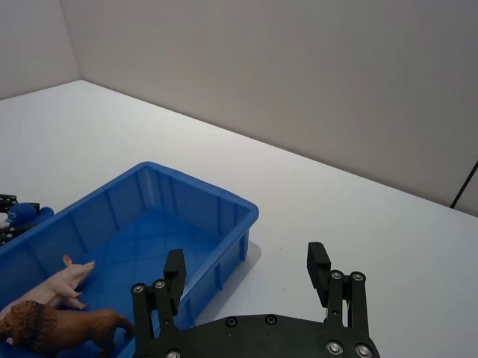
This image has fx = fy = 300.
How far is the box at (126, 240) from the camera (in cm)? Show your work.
Real size ≈ 22.6 cm
Opposite edges: (29, 230), (246, 254)
Size in pixels = √((246 − 29)² + (254 − 230)²) = 218 px
Distance = focal length × real size ÷ size in pixels = 300 × 22.6 ÷ 218 = 31.1 cm
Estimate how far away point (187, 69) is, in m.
0.62
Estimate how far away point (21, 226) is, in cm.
34.8
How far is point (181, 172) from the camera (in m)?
0.37
